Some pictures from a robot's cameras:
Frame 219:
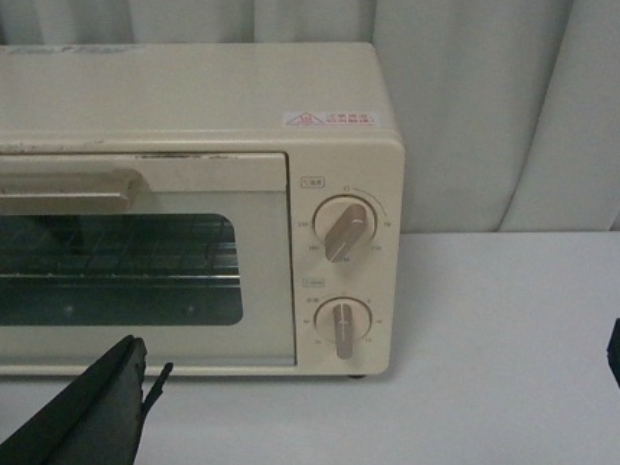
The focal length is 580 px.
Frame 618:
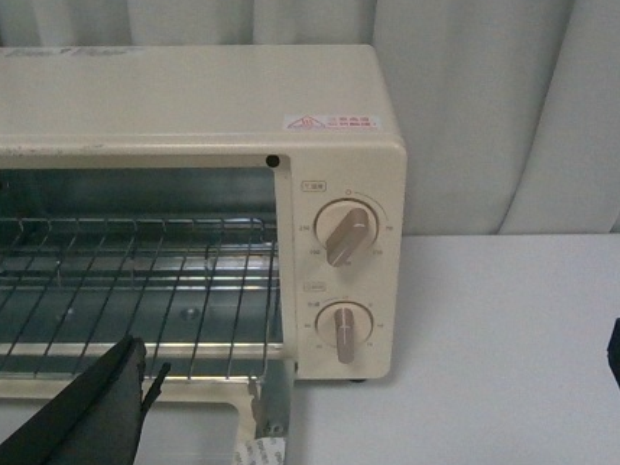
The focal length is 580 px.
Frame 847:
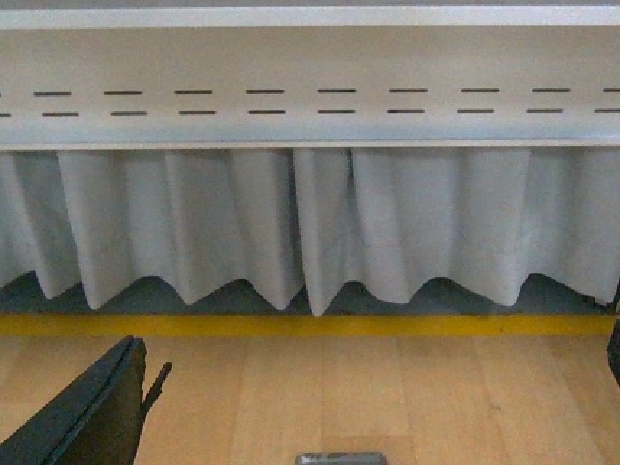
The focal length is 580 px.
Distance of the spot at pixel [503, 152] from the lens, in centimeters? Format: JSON {"value_cm": 82}
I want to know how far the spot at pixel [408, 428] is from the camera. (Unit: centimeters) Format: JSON {"value_cm": 79}
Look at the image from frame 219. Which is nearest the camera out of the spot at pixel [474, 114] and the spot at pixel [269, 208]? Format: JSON {"value": "spot at pixel [269, 208]"}
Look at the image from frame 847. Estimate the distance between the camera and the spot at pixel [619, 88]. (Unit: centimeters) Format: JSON {"value_cm": 72}
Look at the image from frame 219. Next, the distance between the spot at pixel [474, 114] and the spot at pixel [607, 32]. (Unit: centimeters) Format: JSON {"value_cm": 12}
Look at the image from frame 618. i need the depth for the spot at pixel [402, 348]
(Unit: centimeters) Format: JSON {"value_cm": 46}
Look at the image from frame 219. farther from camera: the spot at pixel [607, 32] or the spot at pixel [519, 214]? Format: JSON {"value": "spot at pixel [519, 214]"}
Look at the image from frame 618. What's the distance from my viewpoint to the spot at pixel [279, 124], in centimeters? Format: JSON {"value_cm": 32}
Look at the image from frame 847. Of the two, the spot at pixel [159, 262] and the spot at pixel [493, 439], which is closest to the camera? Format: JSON {"value": "spot at pixel [493, 439]"}
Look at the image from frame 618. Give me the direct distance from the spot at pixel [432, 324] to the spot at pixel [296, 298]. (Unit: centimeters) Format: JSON {"value_cm": 17}
